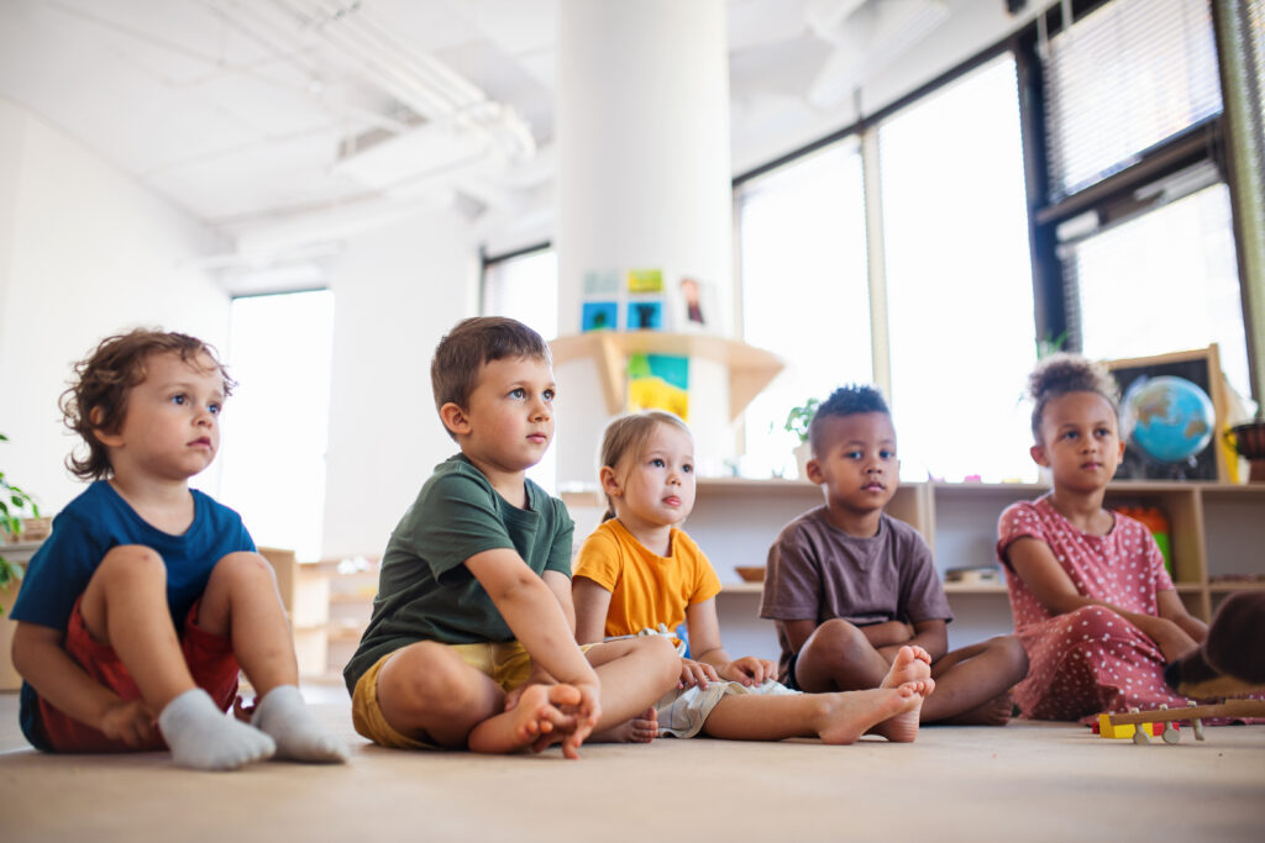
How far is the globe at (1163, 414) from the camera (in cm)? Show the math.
Endpoints: (1123, 422), (1215, 422)
Physical span ~ 28.0 cm
Span in pixels = 1215 - 1123 = 92 px
Focal length ~ 1010 px
Depth = focal length * physical span / span in pixels = 1010 * 28.0 / 92 = 307.4 cm
